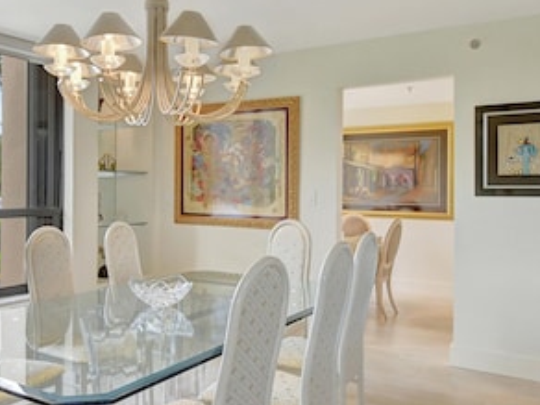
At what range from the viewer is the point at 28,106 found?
4.26 meters

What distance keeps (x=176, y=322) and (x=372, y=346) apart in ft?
8.01

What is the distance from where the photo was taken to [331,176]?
4.46m

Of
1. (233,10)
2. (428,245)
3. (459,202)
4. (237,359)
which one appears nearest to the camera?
(237,359)

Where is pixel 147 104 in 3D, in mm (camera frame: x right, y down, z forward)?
(-569, -452, 2458)

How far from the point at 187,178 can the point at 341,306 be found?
3145 mm

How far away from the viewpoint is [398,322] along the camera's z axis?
5292 mm

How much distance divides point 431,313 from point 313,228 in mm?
1884

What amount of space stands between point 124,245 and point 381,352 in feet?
6.98

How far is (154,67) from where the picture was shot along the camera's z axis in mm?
2416

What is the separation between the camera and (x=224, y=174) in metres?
4.98

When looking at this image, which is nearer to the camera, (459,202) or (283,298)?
(283,298)

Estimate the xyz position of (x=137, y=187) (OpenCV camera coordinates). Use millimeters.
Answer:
(-1304, -153, 5283)

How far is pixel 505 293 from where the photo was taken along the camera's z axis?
389 centimetres

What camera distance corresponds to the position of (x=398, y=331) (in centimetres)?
496

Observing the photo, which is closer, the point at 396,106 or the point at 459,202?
the point at 459,202

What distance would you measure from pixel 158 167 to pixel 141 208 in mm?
426

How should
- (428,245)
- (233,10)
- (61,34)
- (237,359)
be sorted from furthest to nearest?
(428,245) → (233,10) → (61,34) → (237,359)

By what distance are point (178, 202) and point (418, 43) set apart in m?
2.54

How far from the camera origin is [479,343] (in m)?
3.98

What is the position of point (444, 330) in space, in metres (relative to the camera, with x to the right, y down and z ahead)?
(1.49, 1.09, 5.03)

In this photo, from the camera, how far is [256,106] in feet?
15.6
